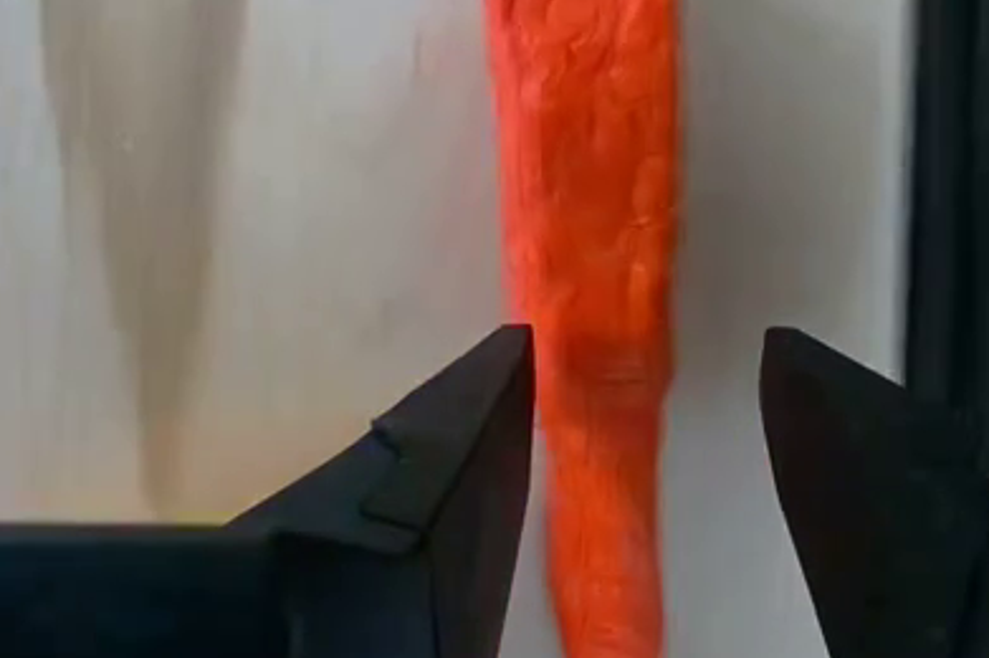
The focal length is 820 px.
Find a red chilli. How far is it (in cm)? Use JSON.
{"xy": [588, 244], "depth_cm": 11.5}
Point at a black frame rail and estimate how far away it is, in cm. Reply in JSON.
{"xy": [962, 142], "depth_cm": 13.5}
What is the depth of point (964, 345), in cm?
13.9
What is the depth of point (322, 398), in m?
0.126
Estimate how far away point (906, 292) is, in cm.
13.8
